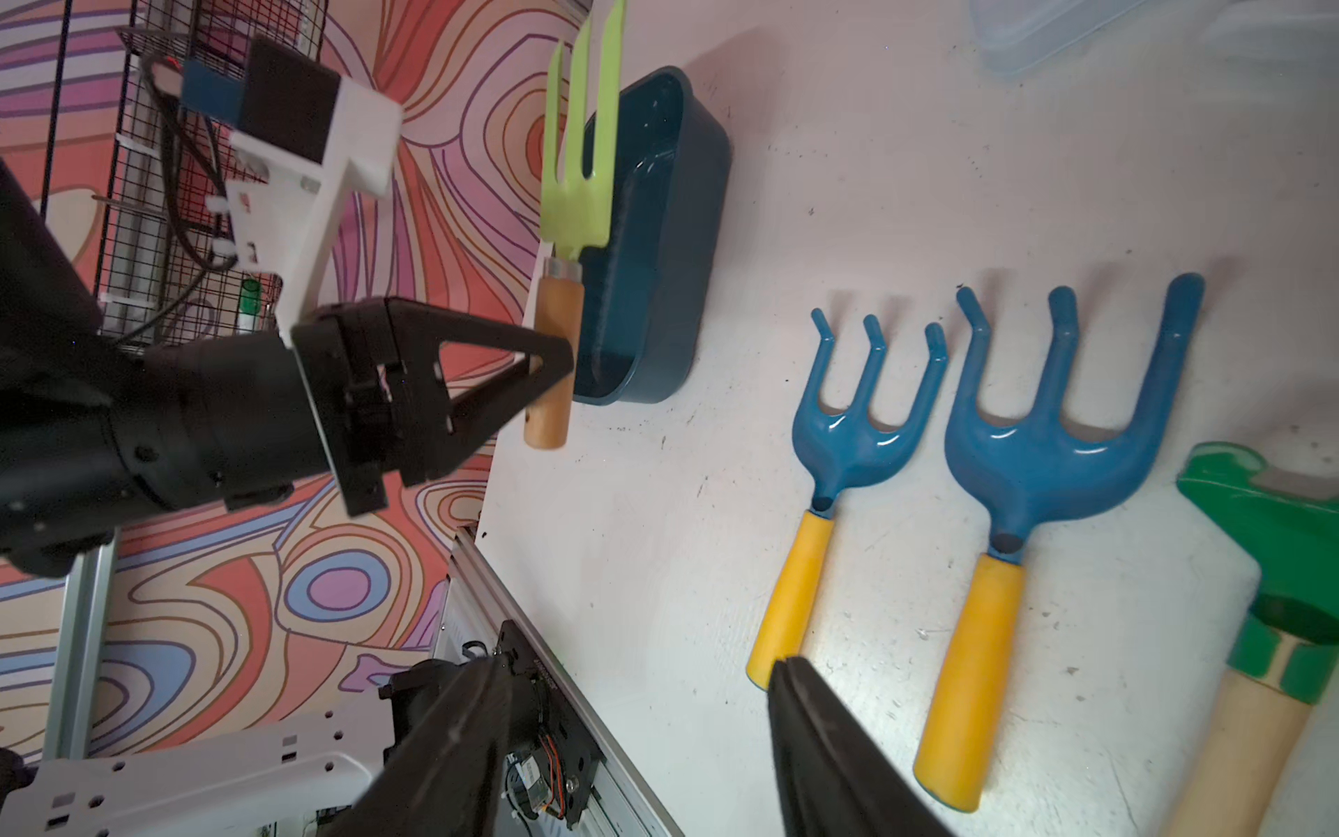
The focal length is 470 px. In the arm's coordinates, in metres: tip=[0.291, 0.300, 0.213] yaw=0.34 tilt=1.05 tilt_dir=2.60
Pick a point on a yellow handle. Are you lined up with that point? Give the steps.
Yellow handle: pixel (950, 768)
Where the gripper would land if it went straight down: (959, 616)
Error right in the image ≈ -0.006 m
Error up in the image ≈ -0.057 m
Image right, in the arm's axes = (cos(yaw), sin(yaw)) = (cos(0.34), sin(0.34)) = (0.943, 0.333)
Image up, in the arm's axes = (-sin(yaw), cos(yaw)) = (-0.333, 0.943)
Move = error right × image right + error up × image up = -0.006 × (0.943, 0.333) + (-0.057) × (-0.333, 0.943) = (0.013, -0.056) m
New position = tip + move = (0.291, 0.300) + (0.013, -0.056) = (0.304, 0.244) m
Distance to move = √(0.013² + (-0.056)²) = 0.057 m
Lined up (within 0.02 m)? 0.057 ≥ 0.02, so no
